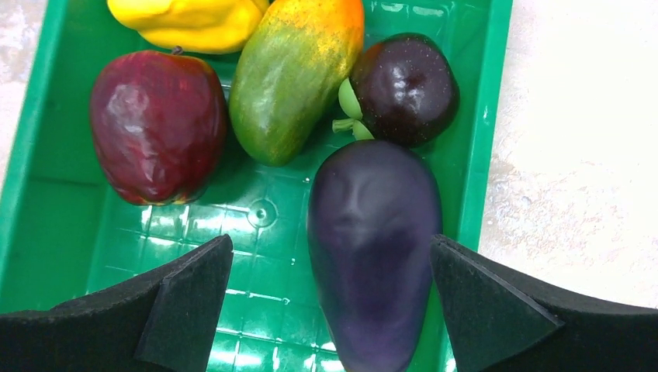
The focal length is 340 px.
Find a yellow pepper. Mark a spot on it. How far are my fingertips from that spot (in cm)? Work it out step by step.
Where the fingertips would meet: pixel (330, 250), depth ≈ 14.8 cm
Yellow pepper: pixel (209, 26), depth ≈ 19.4 cm
Ahead = object depth - fingertip depth = 19.4 - 14.8 = 4.6 cm
Right of the fingertips ≈ -7.1 cm
Down from the fingertips ≈ -12.1 cm
Distance = √(ahead² + right² + down²) = √(4.6² + (-7.1)² + (-12.1)²) = 14.8 cm
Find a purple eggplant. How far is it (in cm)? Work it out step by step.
Pixel: (398, 93)
Edges: (346, 79), (459, 98)
Apparent span = √((459 - 346)² + (98 - 79)²) = 115 px
Physical span ≈ 6.3 cm
Depth = focal length · physical span / apparent span = 340 · 6.3 / 115 = 18.6 cm
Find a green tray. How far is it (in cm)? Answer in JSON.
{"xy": [81, 239], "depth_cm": 21.4}
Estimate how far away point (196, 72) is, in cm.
18.2
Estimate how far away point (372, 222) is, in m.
0.16
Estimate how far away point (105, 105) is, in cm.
16.6
